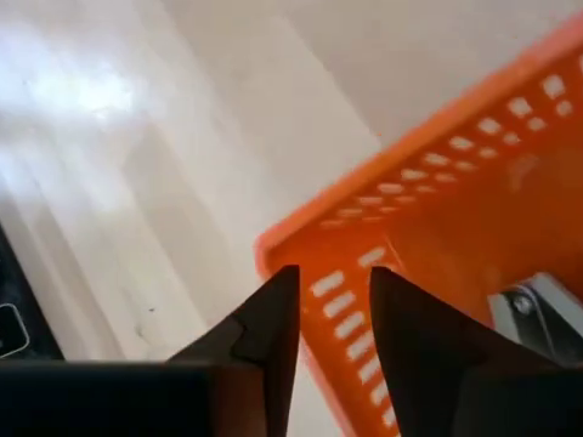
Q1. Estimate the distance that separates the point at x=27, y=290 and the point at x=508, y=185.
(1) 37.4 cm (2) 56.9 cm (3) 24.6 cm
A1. (1) 37.4 cm

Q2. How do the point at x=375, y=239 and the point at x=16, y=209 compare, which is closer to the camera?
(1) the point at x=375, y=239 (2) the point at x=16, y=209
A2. (1) the point at x=375, y=239

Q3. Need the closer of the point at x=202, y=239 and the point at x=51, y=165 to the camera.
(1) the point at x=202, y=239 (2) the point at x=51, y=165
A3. (1) the point at x=202, y=239

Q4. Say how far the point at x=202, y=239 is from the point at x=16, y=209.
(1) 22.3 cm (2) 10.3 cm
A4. (1) 22.3 cm

